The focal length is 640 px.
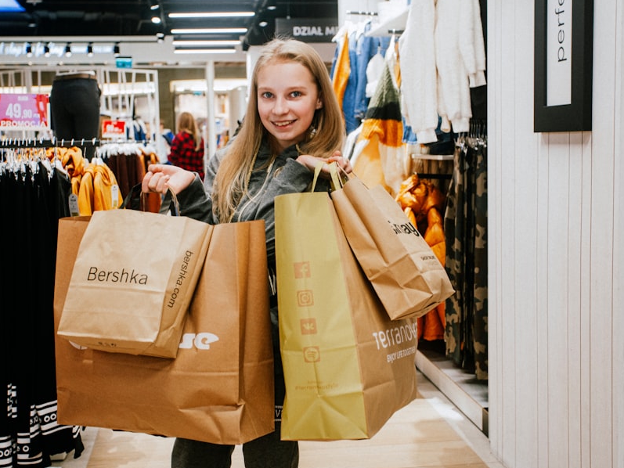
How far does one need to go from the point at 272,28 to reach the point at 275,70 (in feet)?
29.5

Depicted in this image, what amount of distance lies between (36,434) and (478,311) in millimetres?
1956

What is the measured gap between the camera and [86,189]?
307 cm

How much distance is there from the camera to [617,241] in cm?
172

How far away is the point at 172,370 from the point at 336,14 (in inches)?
479

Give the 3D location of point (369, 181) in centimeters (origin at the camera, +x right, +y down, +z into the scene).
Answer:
(34, -30, 373)

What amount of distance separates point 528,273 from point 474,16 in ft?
4.24

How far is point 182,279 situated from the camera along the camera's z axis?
4.13ft

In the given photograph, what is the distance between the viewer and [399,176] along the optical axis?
3876 millimetres

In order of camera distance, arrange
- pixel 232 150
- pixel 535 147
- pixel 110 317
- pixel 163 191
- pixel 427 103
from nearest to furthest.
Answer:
1. pixel 110 317
2. pixel 163 191
3. pixel 232 150
4. pixel 535 147
5. pixel 427 103

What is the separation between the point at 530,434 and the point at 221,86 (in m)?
14.5

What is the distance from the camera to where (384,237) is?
1302 millimetres

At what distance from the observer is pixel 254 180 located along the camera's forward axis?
167cm

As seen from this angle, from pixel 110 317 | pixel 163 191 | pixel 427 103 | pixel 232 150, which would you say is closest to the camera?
pixel 110 317

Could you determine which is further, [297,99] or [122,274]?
[297,99]

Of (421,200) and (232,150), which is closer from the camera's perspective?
(232,150)

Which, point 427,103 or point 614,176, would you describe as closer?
point 614,176

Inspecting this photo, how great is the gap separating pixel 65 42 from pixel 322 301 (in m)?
13.6

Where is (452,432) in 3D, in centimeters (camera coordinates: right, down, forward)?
(65, 92, 299)

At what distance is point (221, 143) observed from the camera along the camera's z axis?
13893 mm

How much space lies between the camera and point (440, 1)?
302 cm

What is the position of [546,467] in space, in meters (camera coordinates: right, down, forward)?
(0.81, 0.81, 2.24)

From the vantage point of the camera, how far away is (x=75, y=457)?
8.78 ft
